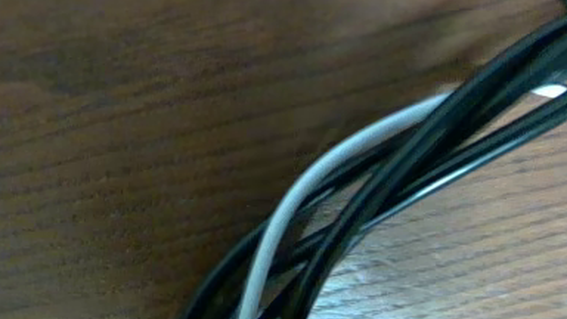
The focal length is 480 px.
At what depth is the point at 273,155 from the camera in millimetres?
101

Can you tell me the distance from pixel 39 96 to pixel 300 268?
0.205ft

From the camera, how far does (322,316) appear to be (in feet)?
0.356

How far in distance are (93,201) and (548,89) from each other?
0.098m

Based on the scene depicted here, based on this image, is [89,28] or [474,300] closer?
[89,28]

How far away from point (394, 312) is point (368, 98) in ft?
0.163

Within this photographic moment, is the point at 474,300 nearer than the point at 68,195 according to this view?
No

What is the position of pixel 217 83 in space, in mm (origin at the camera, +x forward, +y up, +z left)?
(97, 15, 13)

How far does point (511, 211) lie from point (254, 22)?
0.072 meters

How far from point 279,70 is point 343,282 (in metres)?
0.049

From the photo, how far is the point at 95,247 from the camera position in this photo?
0.097 m

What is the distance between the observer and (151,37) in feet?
0.307

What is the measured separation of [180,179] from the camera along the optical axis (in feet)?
0.323

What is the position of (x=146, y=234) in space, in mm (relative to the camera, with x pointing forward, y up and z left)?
(99, -16, 29)

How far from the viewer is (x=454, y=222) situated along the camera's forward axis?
11.1 centimetres

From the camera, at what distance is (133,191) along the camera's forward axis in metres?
0.097

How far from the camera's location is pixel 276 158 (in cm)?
10.1

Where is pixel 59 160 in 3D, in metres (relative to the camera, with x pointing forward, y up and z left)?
(0.093, 0.000, 0.045)

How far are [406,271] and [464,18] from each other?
0.056 meters

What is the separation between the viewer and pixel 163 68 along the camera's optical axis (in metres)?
0.095
